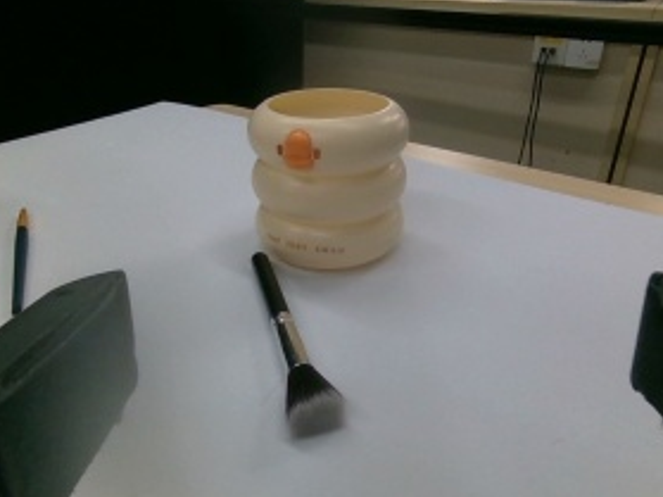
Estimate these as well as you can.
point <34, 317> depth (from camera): 0.070 metres
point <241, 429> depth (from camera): 0.226 metres
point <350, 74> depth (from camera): 1.767 metres
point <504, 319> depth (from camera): 0.291 metres
